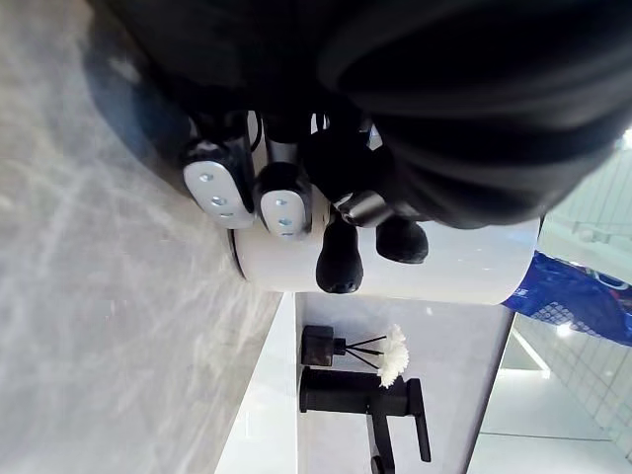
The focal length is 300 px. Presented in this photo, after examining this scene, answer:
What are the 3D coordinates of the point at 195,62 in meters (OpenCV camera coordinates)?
(-0.027, -0.039, 0.063)

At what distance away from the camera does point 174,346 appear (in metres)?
0.10

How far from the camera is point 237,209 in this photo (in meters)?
0.10

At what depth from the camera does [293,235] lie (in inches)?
4.26

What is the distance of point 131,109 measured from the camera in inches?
2.86

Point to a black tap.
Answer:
(365, 400)

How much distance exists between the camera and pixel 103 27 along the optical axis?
62mm

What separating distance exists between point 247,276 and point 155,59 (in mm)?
103

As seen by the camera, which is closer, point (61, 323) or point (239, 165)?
point (61, 323)

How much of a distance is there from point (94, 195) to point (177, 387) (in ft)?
0.24

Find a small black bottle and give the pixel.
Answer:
[318, 346]

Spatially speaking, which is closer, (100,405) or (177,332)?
(100,405)

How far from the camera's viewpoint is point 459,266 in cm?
14.4

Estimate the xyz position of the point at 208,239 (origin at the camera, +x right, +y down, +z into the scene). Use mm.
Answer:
(-45, -4, 116)

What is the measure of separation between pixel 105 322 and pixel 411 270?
0.12 metres

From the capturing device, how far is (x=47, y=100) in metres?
0.05

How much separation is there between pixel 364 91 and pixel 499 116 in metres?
0.02

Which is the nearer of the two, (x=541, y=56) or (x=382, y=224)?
(x=541, y=56)

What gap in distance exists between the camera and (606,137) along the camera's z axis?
0.04 m
